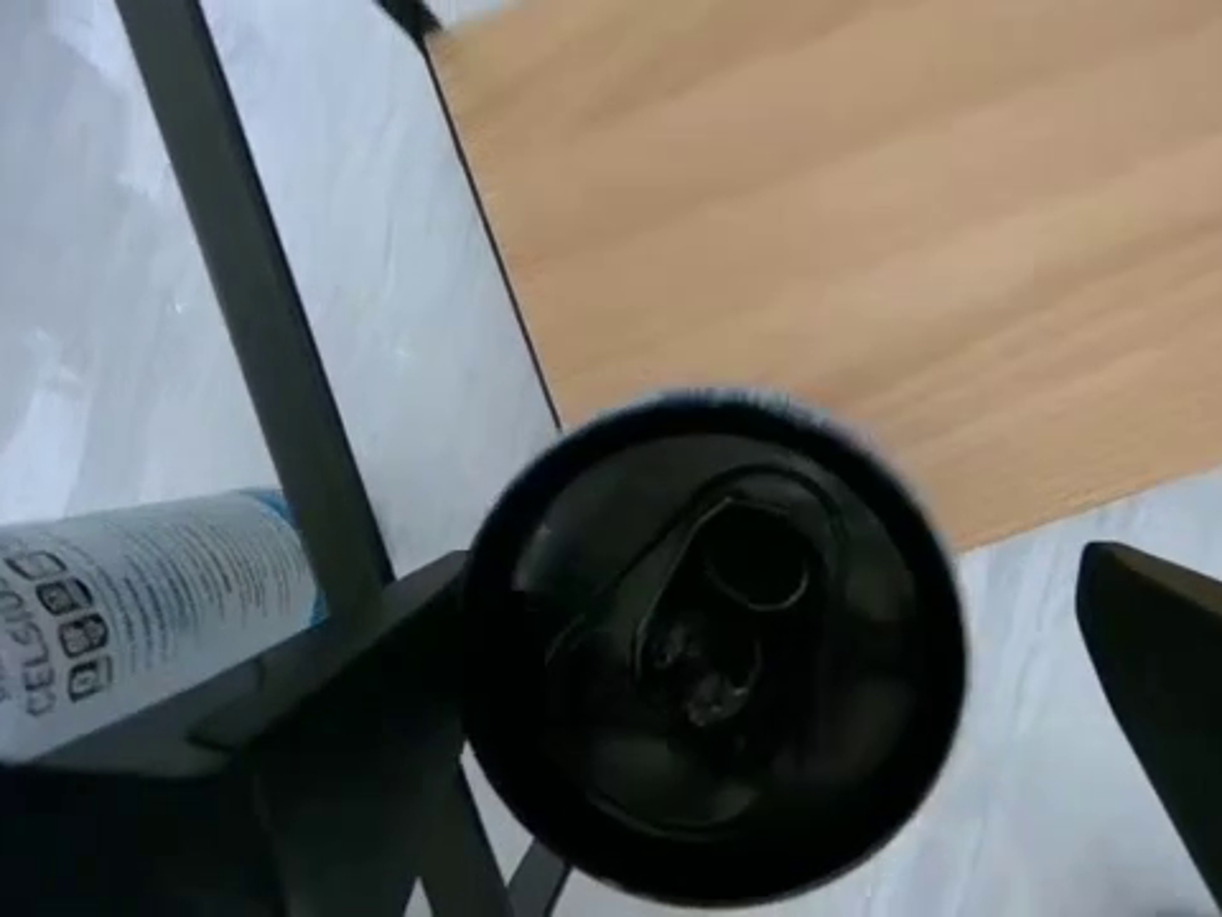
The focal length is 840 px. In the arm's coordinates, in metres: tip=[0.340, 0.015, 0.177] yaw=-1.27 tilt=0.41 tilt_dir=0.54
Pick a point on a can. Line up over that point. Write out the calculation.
Can: at (709, 648)
Spot straight below the gripper: (785, 604)
Error right in the picture ≈ -0.007 m
Error up in the picture ≈ -0.001 m
Picture right, in the arm's axes = (cos(yaw), sin(yaw)) = (cos(-1.27), sin(-1.27)) = (0.296, -0.955)
Picture up, in the arm's axes = (-sin(yaw), cos(yaw)) = (0.955, 0.296)
Move = error right * picture right + error up * picture up = -0.007 * (0.296, -0.955) + (-0.001) * (0.955, 0.296) = (-0.003, 0.006) m
New position = tip + move = (0.340, 0.015) + (-0.003, 0.006) = (0.337, 0.021) m
Length of the move = sqrt((-0.003)^2 + 0.006^2) = 0.007 m
Lined up before moving (within 0.02 m)? 0.007 < 0.02, so yes
